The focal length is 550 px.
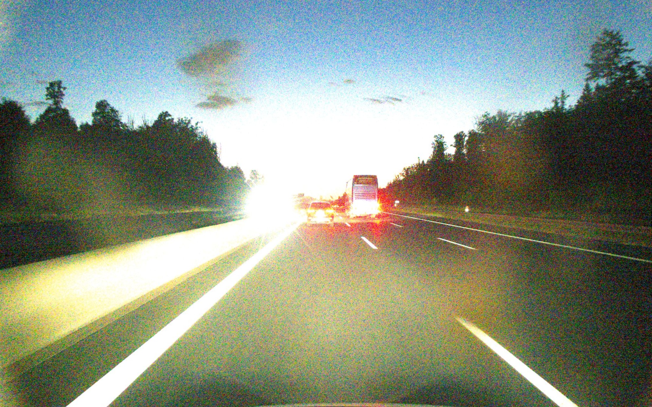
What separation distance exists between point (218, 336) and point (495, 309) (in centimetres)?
405

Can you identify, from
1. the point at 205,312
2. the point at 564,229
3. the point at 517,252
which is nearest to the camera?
the point at 205,312

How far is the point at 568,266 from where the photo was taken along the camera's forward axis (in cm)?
1364

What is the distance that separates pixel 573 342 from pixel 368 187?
45025 mm

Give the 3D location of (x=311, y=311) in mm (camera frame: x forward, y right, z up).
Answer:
(7815, -285, -1511)

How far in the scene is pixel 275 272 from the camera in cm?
1183

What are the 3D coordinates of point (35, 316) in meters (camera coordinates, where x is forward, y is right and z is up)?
(5.61, -3.03, -1.14)

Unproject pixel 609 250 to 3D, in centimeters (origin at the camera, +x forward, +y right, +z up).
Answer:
(1799, 914, -158)

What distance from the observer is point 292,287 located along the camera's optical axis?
9.76m

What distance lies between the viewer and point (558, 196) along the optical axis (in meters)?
43.7

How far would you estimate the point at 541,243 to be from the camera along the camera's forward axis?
21.5 metres

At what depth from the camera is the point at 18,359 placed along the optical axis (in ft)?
16.8

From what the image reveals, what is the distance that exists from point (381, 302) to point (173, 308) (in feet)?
10.1

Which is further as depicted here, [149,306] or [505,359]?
[149,306]

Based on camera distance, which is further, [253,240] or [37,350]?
[253,240]

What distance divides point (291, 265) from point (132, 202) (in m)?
66.4

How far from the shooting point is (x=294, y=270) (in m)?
12.2

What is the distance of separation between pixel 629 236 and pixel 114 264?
71.0ft

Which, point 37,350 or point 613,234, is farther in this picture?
point 613,234

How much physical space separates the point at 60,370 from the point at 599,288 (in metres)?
8.97

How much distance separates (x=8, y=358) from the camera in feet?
16.4

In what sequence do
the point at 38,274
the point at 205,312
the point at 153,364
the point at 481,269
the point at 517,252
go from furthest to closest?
the point at 517,252
the point at 481,269
the point at 205,312
the point at 38,274
the point at 153,364

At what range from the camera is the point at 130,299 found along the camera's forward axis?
8.20 metres
